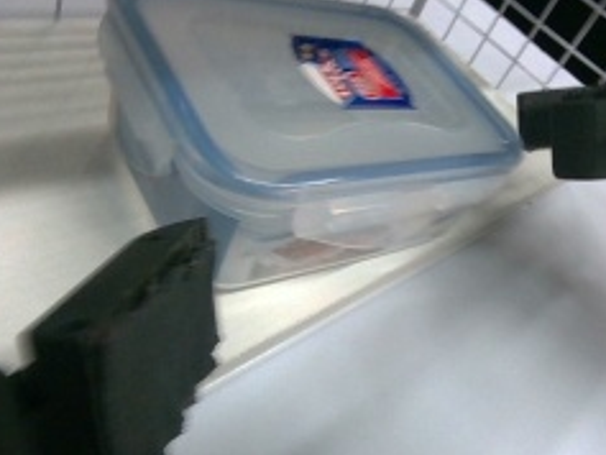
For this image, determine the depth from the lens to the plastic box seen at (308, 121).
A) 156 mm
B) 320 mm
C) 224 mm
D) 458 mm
A
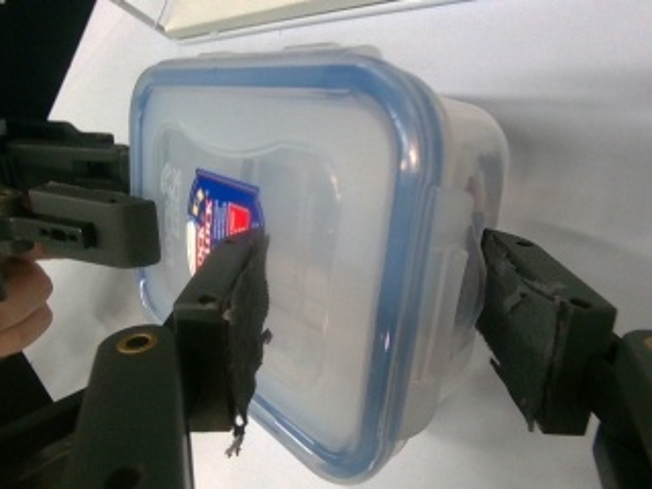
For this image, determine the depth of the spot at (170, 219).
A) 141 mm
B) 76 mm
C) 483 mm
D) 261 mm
A
